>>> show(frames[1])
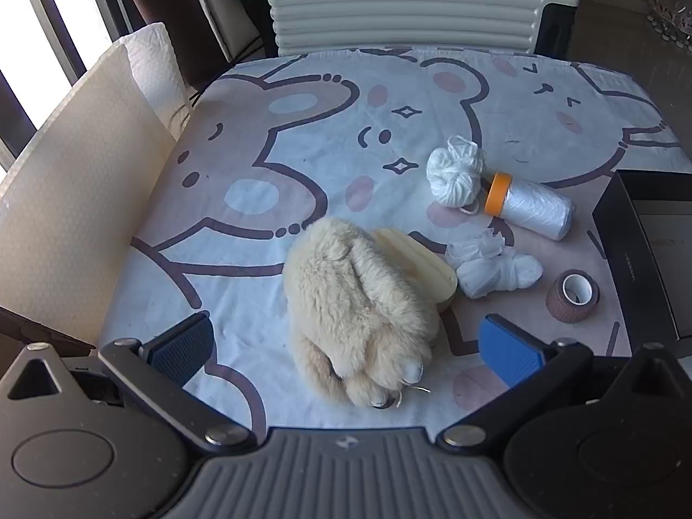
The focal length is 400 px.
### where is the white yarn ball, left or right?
right

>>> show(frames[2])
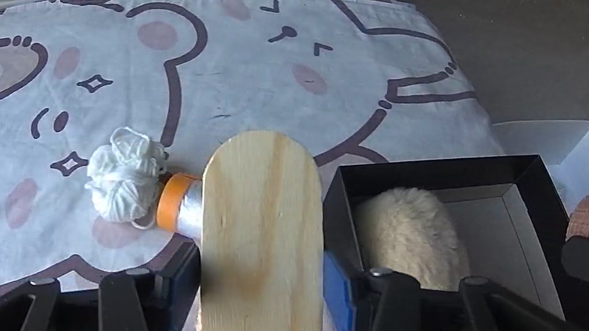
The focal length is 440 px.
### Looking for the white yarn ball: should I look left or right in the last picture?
left

